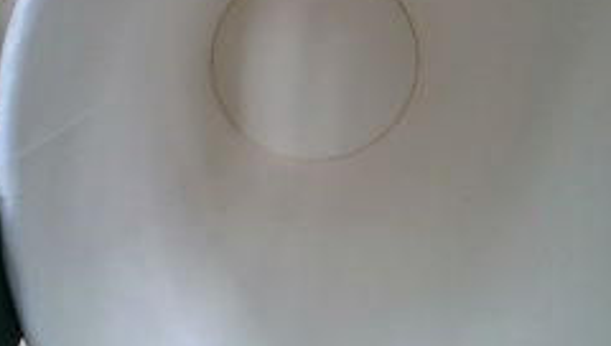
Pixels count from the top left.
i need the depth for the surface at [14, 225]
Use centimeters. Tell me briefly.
Along the camera's viewing axis, the surface at [14, 225] is 6.8 cm out.
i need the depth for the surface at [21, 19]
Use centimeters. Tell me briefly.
Along the camera's viewing axis, the surface at [21, 19] is 6.1 cm out.
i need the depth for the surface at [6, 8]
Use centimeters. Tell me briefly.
Along the camera's viewing axis, the surface at [6, 8] is 20.0 cm out.
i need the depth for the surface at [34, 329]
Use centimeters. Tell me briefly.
Along the camera's viewing axis, the surface at [34, 329] is 7.1 cm out.
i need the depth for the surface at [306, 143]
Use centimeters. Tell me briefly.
Along the camera's viewing axis, the surface at [306, 143] is 14.6 cm out.
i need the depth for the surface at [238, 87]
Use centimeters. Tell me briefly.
Along the camera's viewing axis, the surface at [238, 87] is 13.6 cm out.
